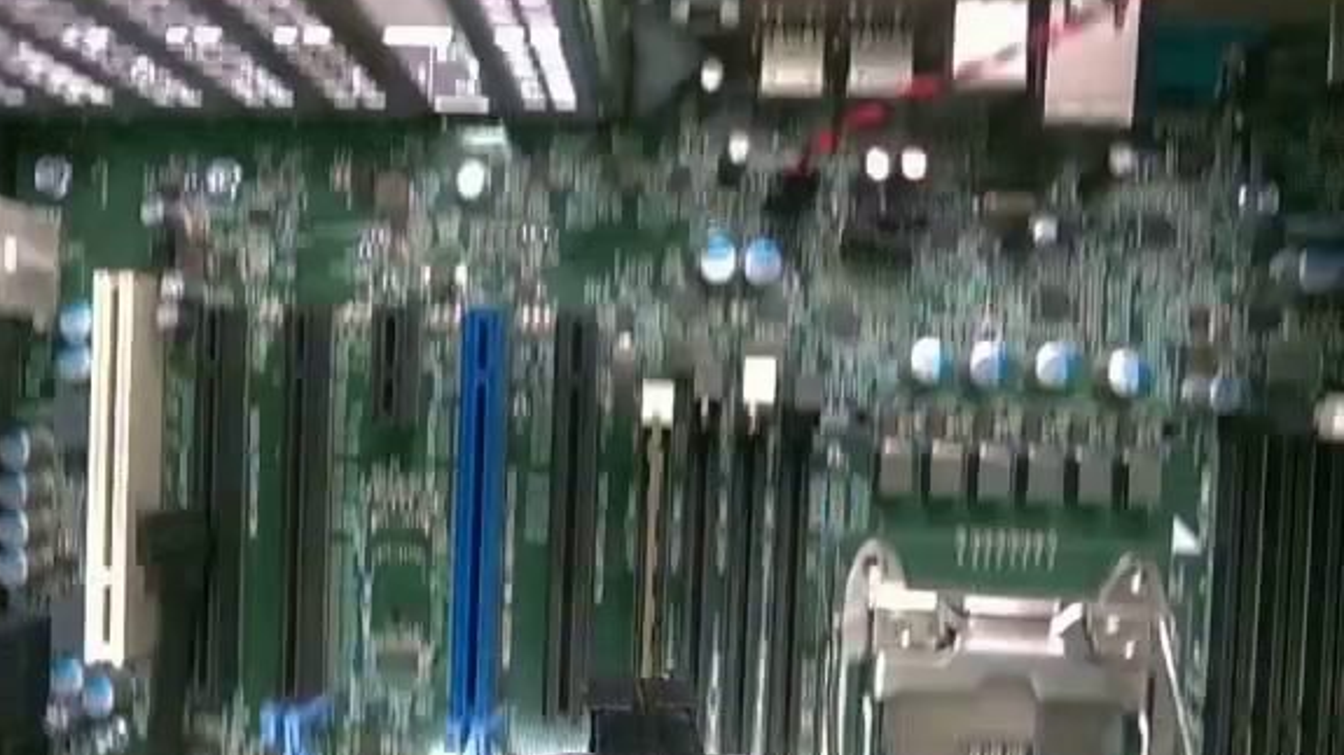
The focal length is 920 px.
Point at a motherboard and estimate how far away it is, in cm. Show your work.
Location: (536, 414)
Edge pixels: (2, 521), (1210, 488)
Size in pixels = √((1210 - 2)² + (521 - 488)²) = 1208 px
Actual size ≈ 27.2 cm
Depth = focal length × actual size / size in pixels = 920 × 27.2 / 1208 = 20.7 cm
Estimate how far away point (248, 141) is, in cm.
21.4
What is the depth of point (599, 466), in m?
0.21
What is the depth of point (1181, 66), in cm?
19.2
